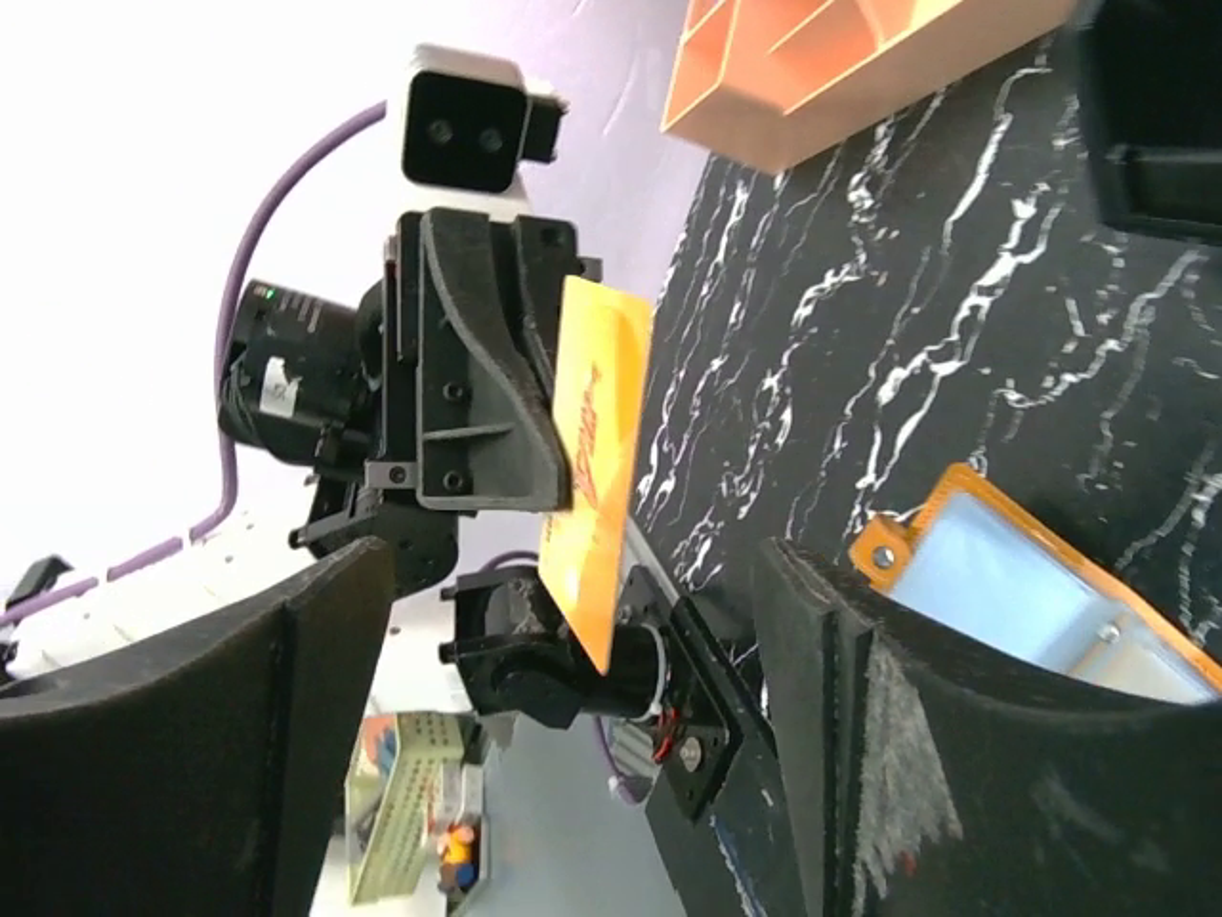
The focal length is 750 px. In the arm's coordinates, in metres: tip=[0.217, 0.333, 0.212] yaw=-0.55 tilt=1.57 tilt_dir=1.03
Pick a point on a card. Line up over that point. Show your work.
Card: pixel (596, 459)
Spot straight below the gripper: (1205, 692)
Error right in the image ≈ -0.006 m
Error up in the image ≈ 0.030 m
Image right, in the arm's axes = (cos(yaw), sin(yaw)) = (cos(-0.55), sin(-0.55)) = (0.853, -0.523)
Image up, in the arm's axes = (-sin(yaw), cos(yaw)) = (0.523, 0.853)
Move = error right × image right + error up × image up = -0.006 × (0.853, -0.523) + 0.030 × (0.523, 0.853) = (0.011, 0.029) m
Goal = tip + move = (0.217, 0.333) + (0.011, 0.029) = (0.228, 0.362) m
Distance to move = √(0.011² + 0.029²) = 0.031 m
Lined up to begin with (within 0.02 m)? 0.031 ≥ 0.02, so no
